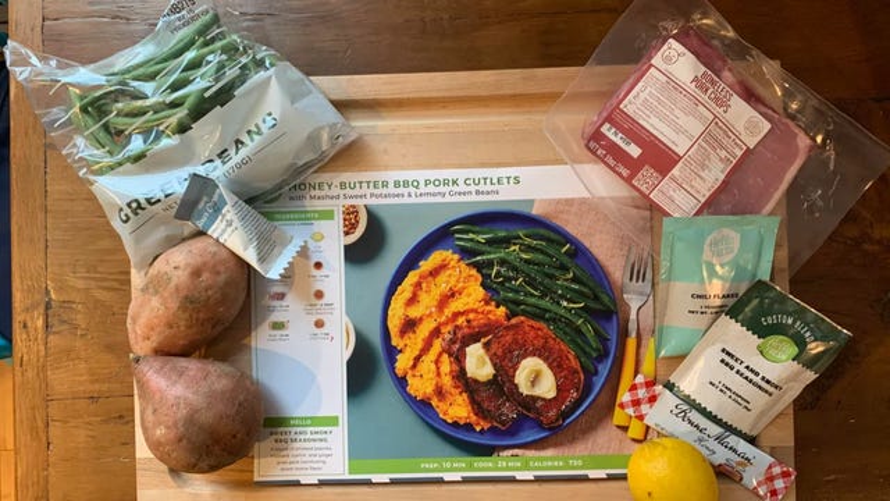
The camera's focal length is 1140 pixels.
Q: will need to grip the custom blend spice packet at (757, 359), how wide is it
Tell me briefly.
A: That'd be about 7.6 centimetres.
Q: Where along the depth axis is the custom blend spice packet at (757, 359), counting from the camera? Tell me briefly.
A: Somewhere near 78.3 centimetres.
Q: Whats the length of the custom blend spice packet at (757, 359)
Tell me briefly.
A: Best guess, 10.9 centimetres.
